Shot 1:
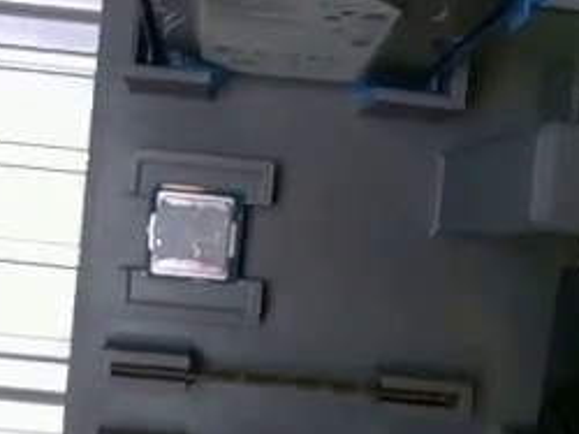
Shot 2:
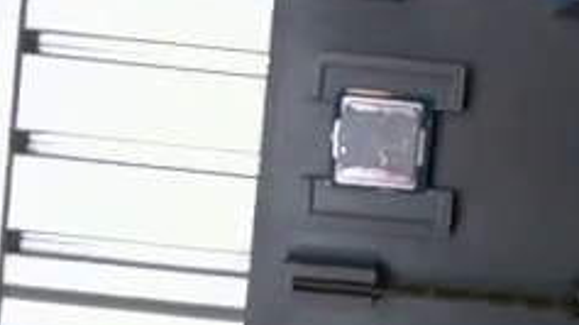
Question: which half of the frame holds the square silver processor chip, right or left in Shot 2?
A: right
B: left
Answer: A

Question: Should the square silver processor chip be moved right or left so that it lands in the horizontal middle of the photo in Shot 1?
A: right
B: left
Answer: A

